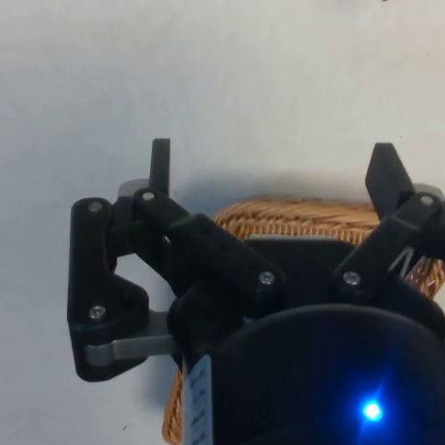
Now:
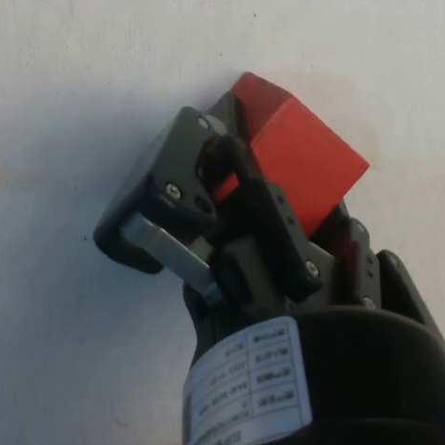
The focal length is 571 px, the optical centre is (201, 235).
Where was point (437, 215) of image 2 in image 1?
out of view
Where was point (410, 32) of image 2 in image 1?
out of view
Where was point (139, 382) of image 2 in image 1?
[266, 114]
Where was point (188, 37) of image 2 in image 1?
out of view
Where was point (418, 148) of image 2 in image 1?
out of view
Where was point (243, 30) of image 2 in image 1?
out of view
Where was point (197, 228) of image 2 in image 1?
moved
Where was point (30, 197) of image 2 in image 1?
out of view
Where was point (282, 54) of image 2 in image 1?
out of view
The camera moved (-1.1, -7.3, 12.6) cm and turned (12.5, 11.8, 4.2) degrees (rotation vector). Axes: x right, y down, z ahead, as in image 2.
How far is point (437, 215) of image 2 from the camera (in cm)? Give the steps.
Same point in image 1: out of view, so can't triangulate
Depth ≈ 31.5 cm
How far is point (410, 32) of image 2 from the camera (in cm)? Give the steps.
Same point in image 1: out of view, so can't triangulate
Depth ≈ 26.8 cm
